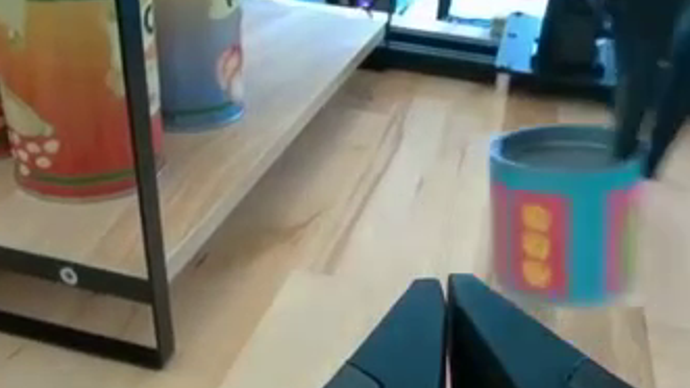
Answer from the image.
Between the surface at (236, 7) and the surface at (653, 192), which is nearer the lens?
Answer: the surface at (236, 7)
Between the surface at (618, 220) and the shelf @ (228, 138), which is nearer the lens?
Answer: the surface at (618, 220)
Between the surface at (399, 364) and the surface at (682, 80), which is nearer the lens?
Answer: the surface at (399, 364)
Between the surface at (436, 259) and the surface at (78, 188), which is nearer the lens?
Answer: the surface at (78, 188)
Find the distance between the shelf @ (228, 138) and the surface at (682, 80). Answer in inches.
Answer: approx. 9.0 in
